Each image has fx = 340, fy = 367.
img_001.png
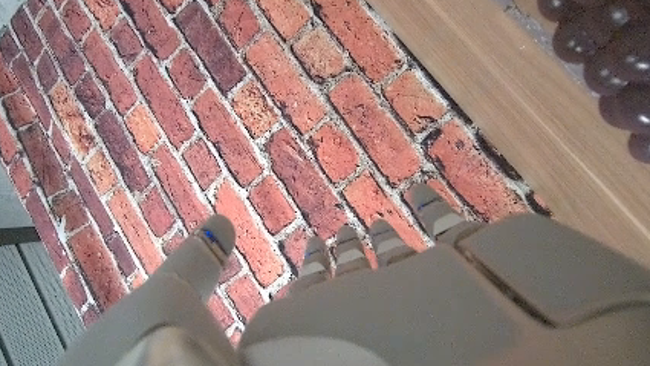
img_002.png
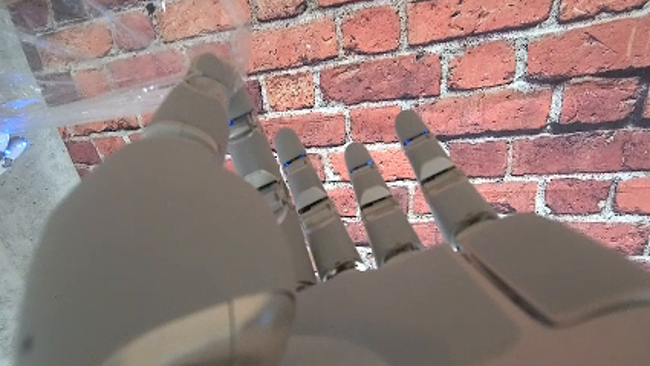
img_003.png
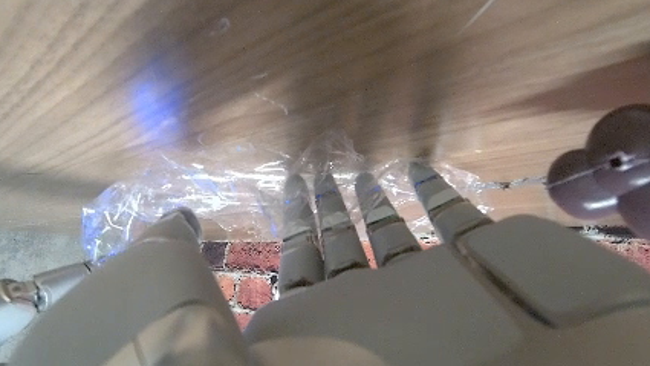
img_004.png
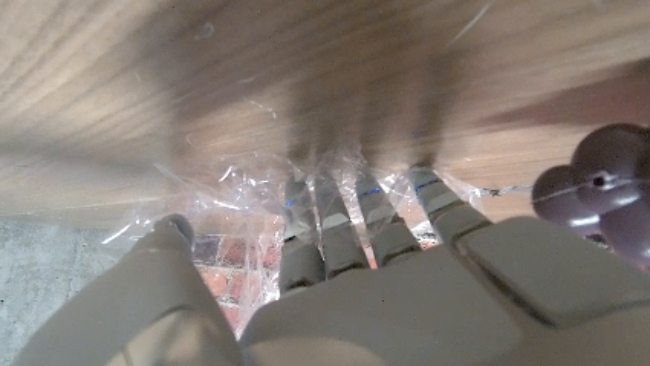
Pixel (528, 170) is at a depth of 7.6 in.
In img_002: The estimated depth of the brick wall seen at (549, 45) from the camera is 19.2 in.
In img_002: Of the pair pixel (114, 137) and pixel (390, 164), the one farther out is pixel (114, 137).
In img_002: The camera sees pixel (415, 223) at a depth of 25.4 in.
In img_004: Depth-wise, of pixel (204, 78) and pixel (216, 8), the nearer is pixel (216, 8).
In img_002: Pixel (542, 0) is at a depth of 18.5 in.
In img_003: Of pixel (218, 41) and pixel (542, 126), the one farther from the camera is pixel (542, 126).
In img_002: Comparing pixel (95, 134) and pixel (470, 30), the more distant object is pixel (95, 134).
